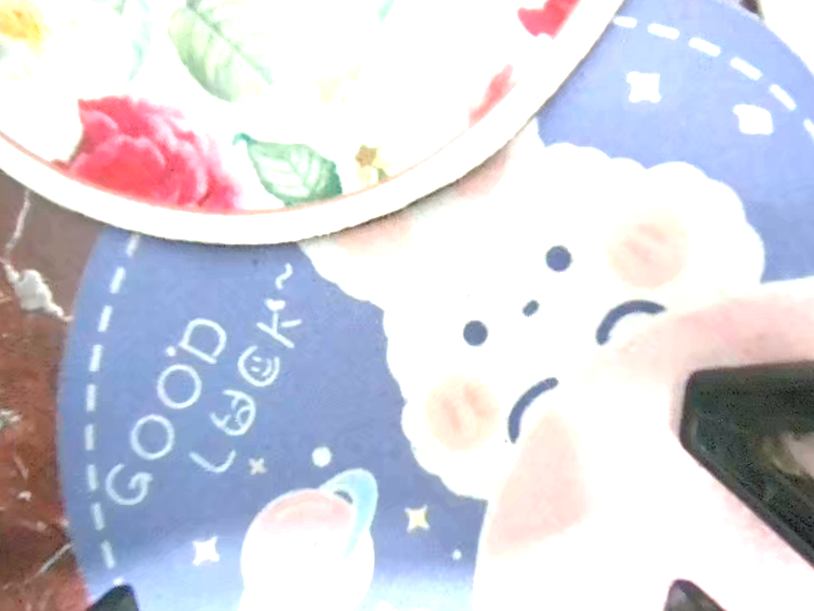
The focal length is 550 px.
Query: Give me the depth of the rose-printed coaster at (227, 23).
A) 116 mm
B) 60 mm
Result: A) 116 mm
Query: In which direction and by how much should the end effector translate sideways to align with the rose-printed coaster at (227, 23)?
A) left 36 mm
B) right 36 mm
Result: A) left 36 mm
